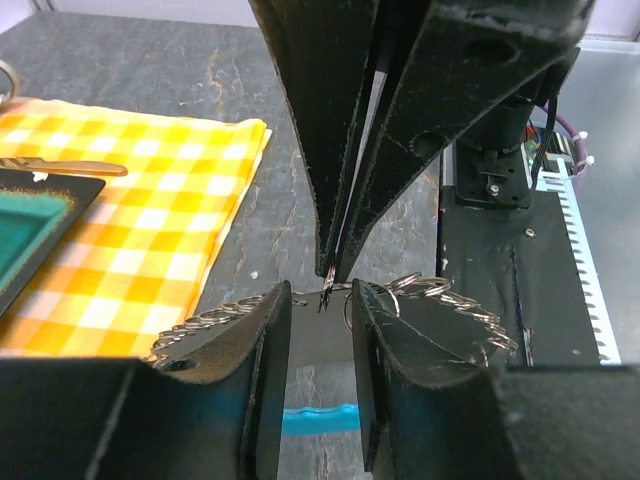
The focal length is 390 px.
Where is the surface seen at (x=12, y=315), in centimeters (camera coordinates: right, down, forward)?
(-24.4, 5.8, 30.2)

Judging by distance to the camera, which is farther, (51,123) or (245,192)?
(51,123)

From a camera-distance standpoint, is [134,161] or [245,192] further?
[134,161]

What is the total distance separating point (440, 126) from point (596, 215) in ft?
1.209

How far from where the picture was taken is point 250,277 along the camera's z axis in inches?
12.99

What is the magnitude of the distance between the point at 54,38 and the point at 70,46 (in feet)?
0.151

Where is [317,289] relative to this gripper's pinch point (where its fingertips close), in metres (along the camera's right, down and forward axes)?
(-0.005, 0.021, 0.173)

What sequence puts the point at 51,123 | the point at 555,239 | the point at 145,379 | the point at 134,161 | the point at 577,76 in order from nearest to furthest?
the point at 145,379 → the point at 555,239 → the point at 134,161 → the point at 51,123 → the point at 577,76

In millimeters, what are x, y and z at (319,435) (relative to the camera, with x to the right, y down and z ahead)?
(-4, 126, 253)

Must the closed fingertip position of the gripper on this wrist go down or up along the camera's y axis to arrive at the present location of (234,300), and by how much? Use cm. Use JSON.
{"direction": "down", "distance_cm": 2.9}

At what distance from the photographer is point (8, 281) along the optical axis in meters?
0.308

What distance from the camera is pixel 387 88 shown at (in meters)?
0.081

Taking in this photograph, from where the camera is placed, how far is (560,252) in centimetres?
34.0

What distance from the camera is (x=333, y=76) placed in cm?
7.6

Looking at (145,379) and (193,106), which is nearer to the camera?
(145,379)

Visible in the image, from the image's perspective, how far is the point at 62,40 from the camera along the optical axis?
1.995ft

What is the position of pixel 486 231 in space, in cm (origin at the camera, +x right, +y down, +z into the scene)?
(14.6, -0.9, 35.7)

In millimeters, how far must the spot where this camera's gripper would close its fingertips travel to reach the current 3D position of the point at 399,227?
227

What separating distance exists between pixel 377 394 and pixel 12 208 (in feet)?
1.372

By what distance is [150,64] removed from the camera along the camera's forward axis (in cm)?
55.8

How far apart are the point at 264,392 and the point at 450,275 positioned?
0.889 feet

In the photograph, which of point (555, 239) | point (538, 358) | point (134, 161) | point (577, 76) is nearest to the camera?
point (538, 358)

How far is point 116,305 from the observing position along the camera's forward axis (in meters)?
0.306

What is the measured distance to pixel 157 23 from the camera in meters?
0.646

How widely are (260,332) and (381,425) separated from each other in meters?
0.035

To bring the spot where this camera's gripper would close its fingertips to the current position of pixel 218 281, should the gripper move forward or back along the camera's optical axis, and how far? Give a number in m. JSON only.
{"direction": "forward", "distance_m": 0.178}

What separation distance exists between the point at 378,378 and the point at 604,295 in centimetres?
31.8
